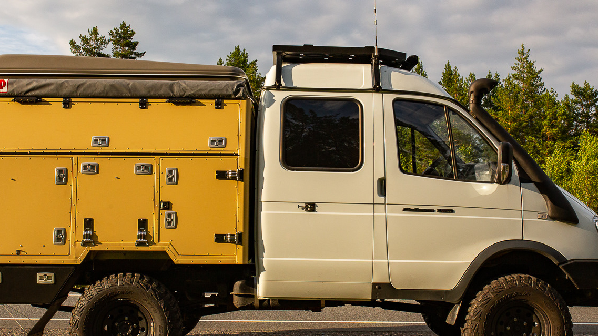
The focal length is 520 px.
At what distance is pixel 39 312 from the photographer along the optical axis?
8324 mm

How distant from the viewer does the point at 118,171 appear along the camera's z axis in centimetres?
461

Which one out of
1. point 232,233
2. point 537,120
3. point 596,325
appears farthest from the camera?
point 537,120

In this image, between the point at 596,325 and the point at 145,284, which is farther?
the point at 596,325

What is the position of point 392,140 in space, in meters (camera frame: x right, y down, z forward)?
(0.86, -0.25, 4.74)

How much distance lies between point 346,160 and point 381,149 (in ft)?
1.07

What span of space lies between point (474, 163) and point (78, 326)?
3829mm

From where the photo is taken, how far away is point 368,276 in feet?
15.1

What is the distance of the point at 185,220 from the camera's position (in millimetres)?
4597

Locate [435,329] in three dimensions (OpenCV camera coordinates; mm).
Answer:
(1547, 1832, 5895)

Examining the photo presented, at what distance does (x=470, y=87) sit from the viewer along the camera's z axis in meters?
4.99

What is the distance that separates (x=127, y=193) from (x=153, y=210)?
273mm

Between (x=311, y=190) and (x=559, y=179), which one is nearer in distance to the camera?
(x=311, y=190)

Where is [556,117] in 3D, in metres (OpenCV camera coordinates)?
(21.00, -4.12, 41.95)

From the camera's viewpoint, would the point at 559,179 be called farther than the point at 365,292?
Yes

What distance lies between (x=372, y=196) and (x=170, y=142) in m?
1.87

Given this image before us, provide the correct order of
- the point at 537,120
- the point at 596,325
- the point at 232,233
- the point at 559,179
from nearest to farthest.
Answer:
the point at 232,233, the point at 596,325, the point at 559,179, the point at 537,120

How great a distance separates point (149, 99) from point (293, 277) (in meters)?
2.07

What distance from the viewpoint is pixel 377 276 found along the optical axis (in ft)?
15.2

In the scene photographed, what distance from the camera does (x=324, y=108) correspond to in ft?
15.9

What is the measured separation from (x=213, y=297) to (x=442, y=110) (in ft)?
9.25

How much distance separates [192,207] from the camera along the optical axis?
4591 mm

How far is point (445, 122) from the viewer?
4.87 m
